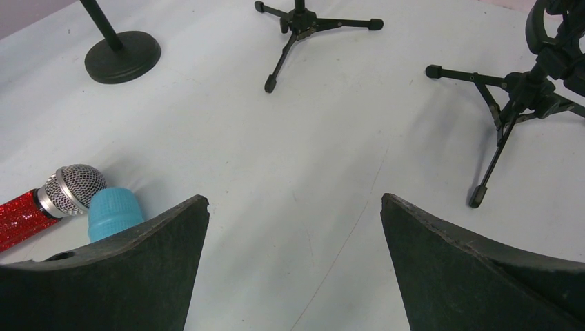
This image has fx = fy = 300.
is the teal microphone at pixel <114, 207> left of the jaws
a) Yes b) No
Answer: a)
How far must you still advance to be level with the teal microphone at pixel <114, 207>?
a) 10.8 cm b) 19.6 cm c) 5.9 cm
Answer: c)
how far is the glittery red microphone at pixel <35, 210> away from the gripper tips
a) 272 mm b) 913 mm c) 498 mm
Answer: a)
